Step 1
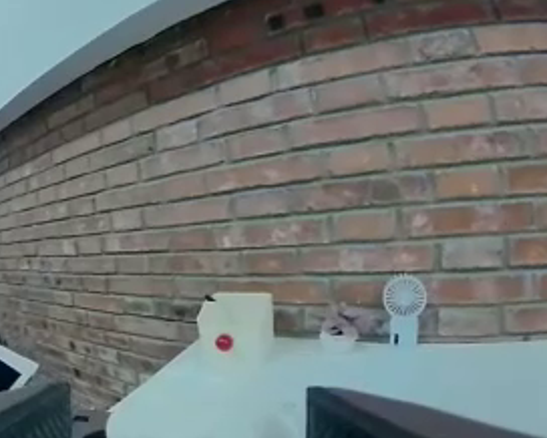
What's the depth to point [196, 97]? 59.8cm
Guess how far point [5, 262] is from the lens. 90.0cm
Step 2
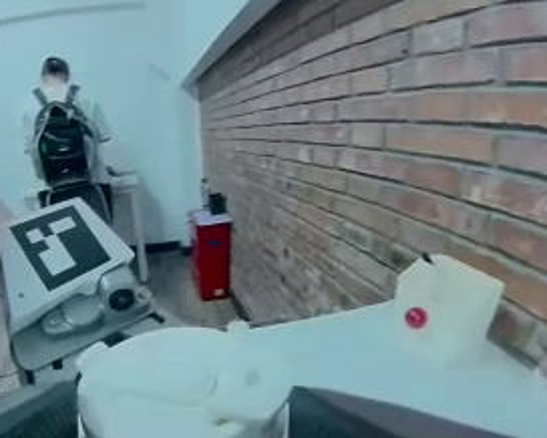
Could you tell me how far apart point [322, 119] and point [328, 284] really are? 44.0cm
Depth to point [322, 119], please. 80.2cm
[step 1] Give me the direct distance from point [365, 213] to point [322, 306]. 18.5cm
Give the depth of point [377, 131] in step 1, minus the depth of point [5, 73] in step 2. -101.4cm
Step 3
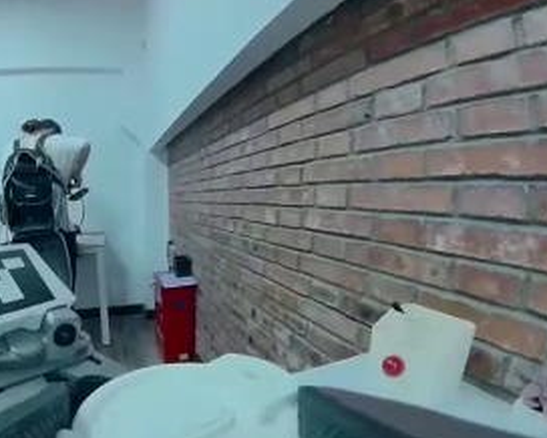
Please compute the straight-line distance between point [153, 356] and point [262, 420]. 189.3cm
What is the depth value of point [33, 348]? 13.5cm
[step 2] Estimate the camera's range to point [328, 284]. 85.0cm
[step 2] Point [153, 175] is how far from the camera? 218.7cm
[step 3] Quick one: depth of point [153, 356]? 165.4cm
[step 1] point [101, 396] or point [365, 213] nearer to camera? Point [365, 213]
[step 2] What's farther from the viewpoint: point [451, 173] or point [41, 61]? Point [41, 61]
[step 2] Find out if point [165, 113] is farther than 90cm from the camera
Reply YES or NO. YES
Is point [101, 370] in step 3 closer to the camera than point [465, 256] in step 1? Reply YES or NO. YES
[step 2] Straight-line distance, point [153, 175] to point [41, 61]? 124.1cm
